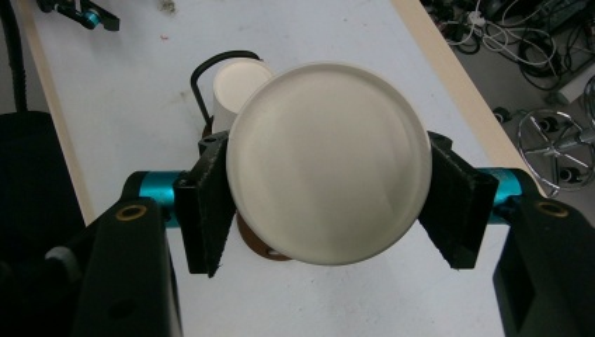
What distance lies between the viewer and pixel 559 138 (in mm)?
1263

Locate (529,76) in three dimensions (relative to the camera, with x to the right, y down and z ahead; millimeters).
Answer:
(1087, -428, 1415)

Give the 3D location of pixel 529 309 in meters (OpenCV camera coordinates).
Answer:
(0.046, 0.028, 0.059)

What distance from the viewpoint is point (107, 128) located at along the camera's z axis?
0.374 metres

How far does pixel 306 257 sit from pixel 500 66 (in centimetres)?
169.1

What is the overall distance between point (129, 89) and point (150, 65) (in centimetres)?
4.3

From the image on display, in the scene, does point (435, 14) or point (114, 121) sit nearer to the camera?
point (114, 121)

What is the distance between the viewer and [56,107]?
14.76 inches

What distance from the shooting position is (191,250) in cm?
8.1

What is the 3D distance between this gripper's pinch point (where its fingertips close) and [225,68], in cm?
18.3

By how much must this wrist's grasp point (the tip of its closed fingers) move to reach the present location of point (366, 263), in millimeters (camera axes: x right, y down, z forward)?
(77, 111, 262)

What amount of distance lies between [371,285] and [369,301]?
0.058ft

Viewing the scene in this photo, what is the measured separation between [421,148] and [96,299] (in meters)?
0.086

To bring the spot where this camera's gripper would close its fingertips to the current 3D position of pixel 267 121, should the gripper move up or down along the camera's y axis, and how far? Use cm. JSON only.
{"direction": "up", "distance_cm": 2.1}

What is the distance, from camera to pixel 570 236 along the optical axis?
0.202 feet

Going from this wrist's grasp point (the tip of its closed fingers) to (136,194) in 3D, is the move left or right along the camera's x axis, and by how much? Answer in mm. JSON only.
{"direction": "left", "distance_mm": 52}

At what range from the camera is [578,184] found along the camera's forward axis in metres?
1.226

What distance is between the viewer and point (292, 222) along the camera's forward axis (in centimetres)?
9.3

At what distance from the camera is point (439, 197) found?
89 mm

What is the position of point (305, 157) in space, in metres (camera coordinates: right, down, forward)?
(0.002, -0.003, 0.095)

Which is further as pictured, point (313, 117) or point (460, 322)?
point (460, 322)

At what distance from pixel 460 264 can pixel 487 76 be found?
1597 millimetres

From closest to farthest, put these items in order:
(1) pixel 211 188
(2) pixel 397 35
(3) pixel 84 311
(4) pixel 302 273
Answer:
(3) pixel 84 311 < (1) pixel 211 188 < (4) pixel 302 273 < (2) pixel 397 35

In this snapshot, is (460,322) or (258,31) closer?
(460,322)

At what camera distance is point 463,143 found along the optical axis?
444mm

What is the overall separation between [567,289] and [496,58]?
5.620 ft

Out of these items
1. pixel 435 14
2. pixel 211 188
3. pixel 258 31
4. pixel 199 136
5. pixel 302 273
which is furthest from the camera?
pixel 435 14
